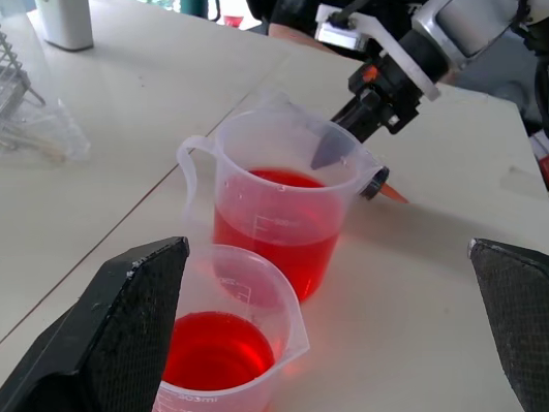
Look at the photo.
Between the surface at column 53, row 293 and the surface at column 531, row 307, which is nearer the lens? Answer: The surface at column 531, row 307.
Determine whether the surface at column 62, row 159 is positioned farther from the camera than the surface at column 326, row 144. Yes or no? Answer: Yes.
Is the surface at column 113, row 210 nearer the camera than the surface at column 33, row 315, or is it the reverse? Answer: The surface at column 33, row 315.
What's the depth of the surface at column 140, row 93 in this frame? Answer: About 502 mm.
Report the point-to-point distance between the surface at column 140, row 93 and the surface at column 33, row 315. Answer: About 318 mm.
how far is it the surface at column 326, row 144 to the surface at column 62, row 159 Answer: About 247 mm.
